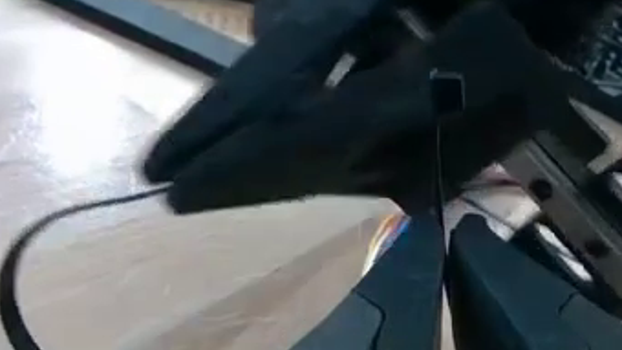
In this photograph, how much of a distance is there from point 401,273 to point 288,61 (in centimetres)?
5.2

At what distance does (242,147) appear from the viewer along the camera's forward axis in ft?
0.345

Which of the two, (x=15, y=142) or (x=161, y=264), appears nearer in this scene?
(x=161, y=264)

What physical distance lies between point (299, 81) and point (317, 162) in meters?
0.016

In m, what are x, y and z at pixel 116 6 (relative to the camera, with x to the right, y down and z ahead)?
(-0.112, -0.098, 0.355)

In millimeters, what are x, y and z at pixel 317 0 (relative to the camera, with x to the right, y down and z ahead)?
(2, -36, 123)

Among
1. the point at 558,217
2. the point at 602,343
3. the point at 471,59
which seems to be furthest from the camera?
the point at 558,217

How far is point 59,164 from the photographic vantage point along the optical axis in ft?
0.716

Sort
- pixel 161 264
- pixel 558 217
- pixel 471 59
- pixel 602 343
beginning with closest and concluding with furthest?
1. pixel 602 343
2. pixel 471 59
3. pixel 558 217
4. pixel 161 264

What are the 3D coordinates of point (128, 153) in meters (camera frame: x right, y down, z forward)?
(-0.069, -0.009, 0.239)

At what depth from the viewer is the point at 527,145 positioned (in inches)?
5.68

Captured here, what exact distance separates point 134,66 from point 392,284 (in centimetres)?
26.2

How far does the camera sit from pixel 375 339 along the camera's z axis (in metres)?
0.063

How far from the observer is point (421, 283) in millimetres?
77

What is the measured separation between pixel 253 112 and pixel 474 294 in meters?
0.051

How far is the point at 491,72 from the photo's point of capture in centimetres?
12.2

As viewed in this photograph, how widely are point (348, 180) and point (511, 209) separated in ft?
0.680

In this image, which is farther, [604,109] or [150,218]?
[150,218]

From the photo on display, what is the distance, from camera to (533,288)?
0.073 metres

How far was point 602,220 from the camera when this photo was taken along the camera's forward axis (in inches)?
5.54

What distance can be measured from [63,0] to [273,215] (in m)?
0.202

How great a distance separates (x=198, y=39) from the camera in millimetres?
353

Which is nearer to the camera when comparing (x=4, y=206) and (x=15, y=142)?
(x=4, y=206)
